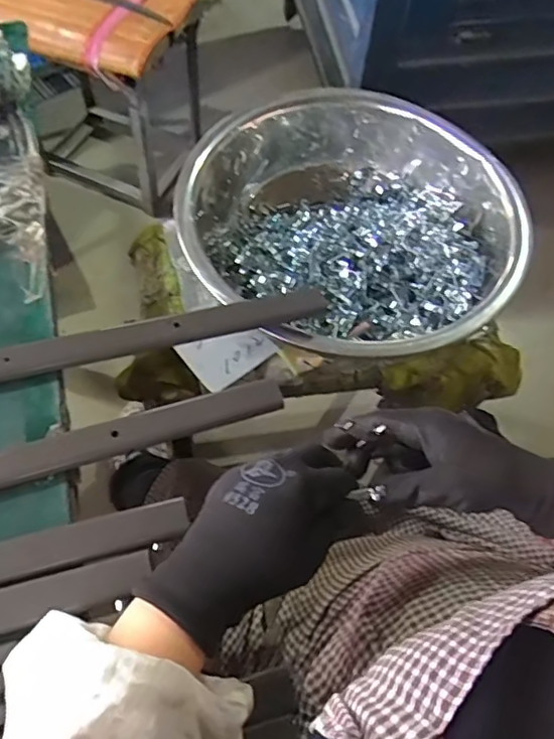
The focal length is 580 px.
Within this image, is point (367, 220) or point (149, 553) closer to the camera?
point (149, 553)

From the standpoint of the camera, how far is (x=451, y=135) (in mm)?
744

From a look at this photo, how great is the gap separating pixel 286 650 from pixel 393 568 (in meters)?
0.117

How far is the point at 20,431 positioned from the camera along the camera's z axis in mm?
468

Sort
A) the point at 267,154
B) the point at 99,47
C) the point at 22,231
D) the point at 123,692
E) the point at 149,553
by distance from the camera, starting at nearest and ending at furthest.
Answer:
the point at 123,692, the point at 149,553, the point at 22,231, the point at 267,154, the point at 99,47

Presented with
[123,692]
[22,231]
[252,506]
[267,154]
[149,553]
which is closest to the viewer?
[123,692]

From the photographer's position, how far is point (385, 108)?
753mm

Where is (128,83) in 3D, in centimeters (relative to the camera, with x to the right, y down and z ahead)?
(-30.5, -58.8, 119.0)

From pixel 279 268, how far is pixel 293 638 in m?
0.380

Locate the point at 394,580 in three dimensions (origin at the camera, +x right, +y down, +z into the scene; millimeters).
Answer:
(89, 159, 437)

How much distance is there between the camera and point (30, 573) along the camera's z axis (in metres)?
0.407

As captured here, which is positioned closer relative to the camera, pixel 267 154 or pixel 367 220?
pixel 367 220

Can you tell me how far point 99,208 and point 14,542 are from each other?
54.21 inches

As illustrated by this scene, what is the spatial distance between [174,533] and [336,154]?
1.953 feet

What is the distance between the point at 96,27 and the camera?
113.3 cm

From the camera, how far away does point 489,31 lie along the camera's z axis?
1.356 meters

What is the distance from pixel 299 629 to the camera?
49.5cm

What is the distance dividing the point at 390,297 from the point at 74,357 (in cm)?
35.2

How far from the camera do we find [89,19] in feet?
3.730

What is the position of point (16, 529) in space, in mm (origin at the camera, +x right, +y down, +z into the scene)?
(-195, 119, 434)

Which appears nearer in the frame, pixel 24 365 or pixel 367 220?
pixel 24 365

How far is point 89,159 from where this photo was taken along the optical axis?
1.605 metres

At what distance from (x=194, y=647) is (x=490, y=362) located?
1.754 feet
